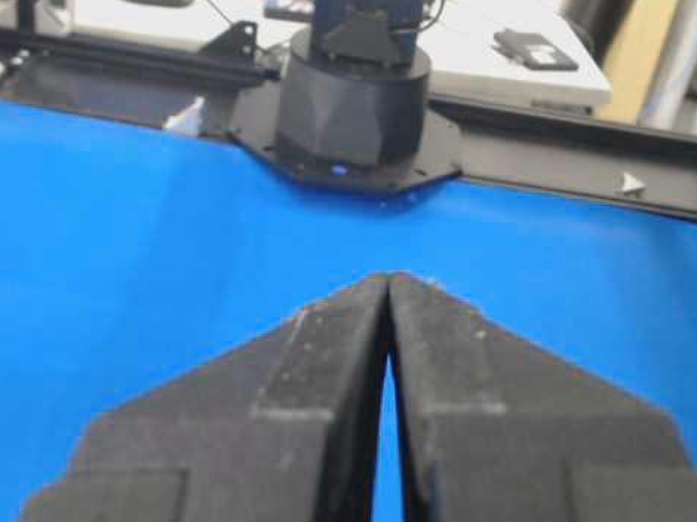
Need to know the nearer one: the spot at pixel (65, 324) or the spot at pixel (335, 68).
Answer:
The spot at pixel (65, 324), it seems.
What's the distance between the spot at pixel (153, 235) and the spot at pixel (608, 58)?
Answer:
roughly 82.6 inches
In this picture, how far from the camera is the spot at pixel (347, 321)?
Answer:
Roughly 4.9 inches from the viewpoint.
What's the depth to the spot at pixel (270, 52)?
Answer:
36.8 inches or so.
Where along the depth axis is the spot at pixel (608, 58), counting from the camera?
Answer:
It's 100.0 inches away.
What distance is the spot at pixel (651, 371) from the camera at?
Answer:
Maybe 25.4 inches.
